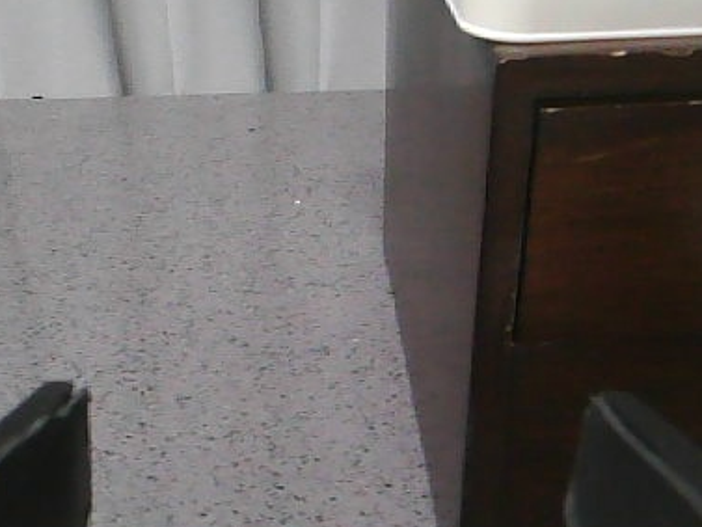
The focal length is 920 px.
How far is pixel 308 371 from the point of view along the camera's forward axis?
1.535ft

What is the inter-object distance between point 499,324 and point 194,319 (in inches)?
10.07

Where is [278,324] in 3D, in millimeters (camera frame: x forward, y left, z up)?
(501, 39, -33)

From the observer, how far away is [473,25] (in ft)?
0.836

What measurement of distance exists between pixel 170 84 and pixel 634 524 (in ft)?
2.386

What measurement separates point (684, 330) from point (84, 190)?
0.452m

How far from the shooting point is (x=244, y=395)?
0.453 meters

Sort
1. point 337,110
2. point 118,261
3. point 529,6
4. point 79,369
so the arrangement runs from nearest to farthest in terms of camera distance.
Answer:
point 529,6 < point 79,369 < point 118,261 < point 337,110

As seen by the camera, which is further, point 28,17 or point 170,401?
point 28,17

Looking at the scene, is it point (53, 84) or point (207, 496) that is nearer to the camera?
point (207, 496)

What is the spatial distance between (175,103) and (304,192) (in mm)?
199

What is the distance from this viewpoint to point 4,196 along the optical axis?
2.061 ft

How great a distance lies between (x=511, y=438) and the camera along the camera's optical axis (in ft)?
1.024

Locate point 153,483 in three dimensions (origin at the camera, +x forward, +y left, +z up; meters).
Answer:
(0.406, 0.085, -0.094)

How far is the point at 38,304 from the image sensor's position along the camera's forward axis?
0.518 meters

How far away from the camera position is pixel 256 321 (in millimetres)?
504

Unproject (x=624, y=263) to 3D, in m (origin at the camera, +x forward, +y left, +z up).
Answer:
(0.278, -0.082, 0.000)

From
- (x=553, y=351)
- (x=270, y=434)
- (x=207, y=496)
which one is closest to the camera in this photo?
(x=553, y=351)

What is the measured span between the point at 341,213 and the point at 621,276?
340mm

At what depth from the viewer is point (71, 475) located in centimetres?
10.7

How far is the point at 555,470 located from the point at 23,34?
0.595m

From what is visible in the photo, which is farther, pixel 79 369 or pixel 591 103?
pixel 79 369

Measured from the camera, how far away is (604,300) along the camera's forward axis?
11.21 inches
